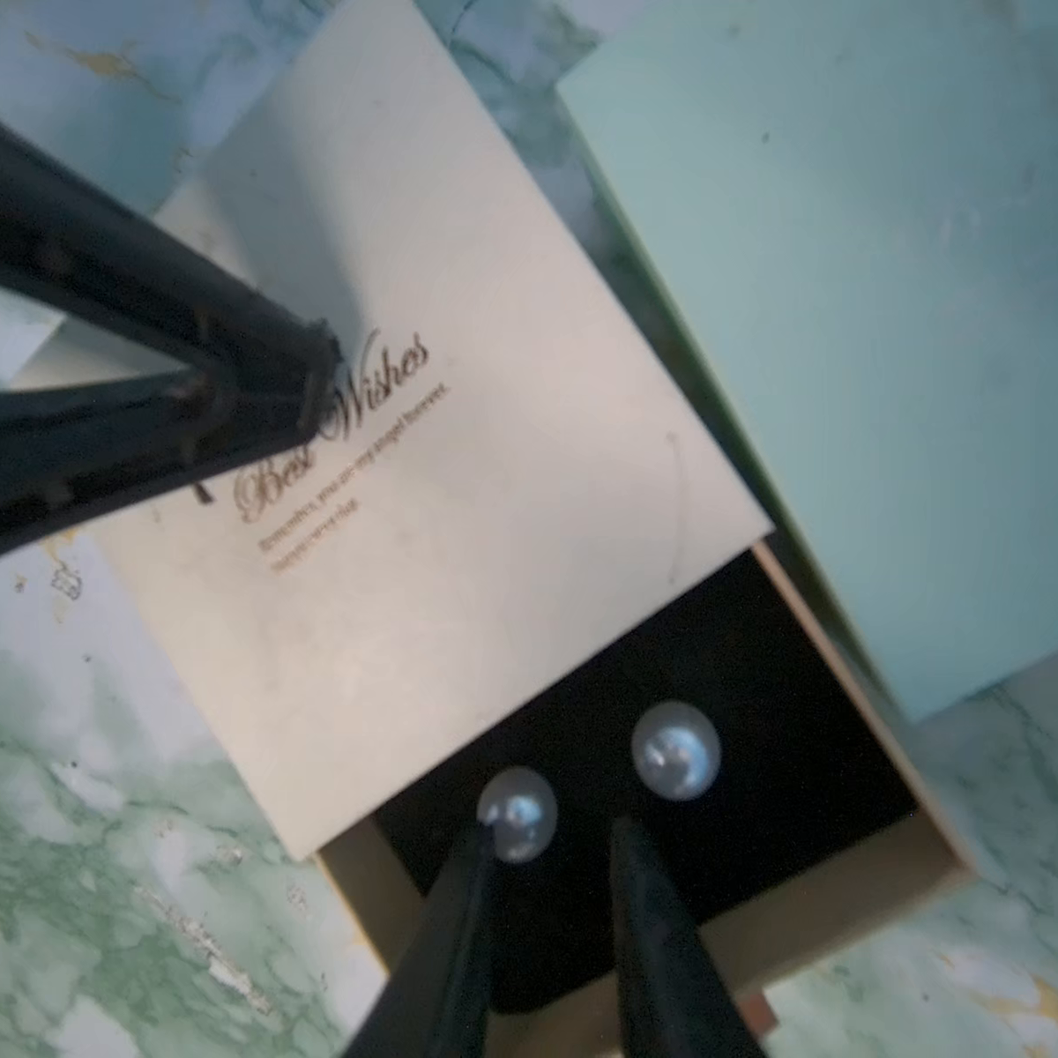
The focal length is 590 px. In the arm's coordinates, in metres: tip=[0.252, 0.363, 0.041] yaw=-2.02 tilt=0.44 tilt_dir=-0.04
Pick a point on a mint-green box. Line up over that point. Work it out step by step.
Mint-green box: at (939, 323)
Spot straight below the gripper: (539, 856)
Offset right in the picture ≈ 0.051 m
Offset up in the picture ≈ 0.074 m
Picture right, in the arm's axes = (cos(yaw), sin(yaw)) = (cos(-2.02), sin(-2.02)) = (-0.434, -0.901)
Picture up, in the arm's axes = (-sin(yaw), cos(yaw)) = (0.901, -0.434)
Move = offset right · picture right + offset up · picture up = 0.051 · (-0.434, -0.901) + 0.074 · (0.901, -0.434) = (0.045, -0.078) m
Goal = tip + move = (0.252, 0.363) + (0.045, -0.078) = (0.297, 0.285) m
Length of the move = √(0.045² + (-0.078)²) = 0.090 m
Lined up before the move (within 0.02 m)? 0.090 ≥ 0.02, so no
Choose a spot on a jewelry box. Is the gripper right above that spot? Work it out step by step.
Jewelry box: at (464, 442)
Spot straight below the gripper: (539, 856)
Offset right in the picture ≈ -0.011 m
Offset up in the picture ≈ 0.061 m
Picture right, in the arm's axes = (cos(yaw), sin(yaw)) = (cos(-2.02), sin(-2.02)) = (-0.434, -0.901)
Picture up, in the arm's axes = (-sin(yaw), cos(yaw)) = (0.901, -0.434)
Move = offset right · picture right + offset up · picture up = -0.011 · (-0.434, -0.901) + 0.061 · (0.901, -0.434) = (0.060, -0.017) m
Goal = tip + move = (0.252, 0.363) + (0.060, -0.017) = (0.312, 0.346) m
Length of the move = √(0.060² + (-0.017)²) = 0.062 m
Lined up (within 0.02 m)? 0.062 ≥ 0.02, so no
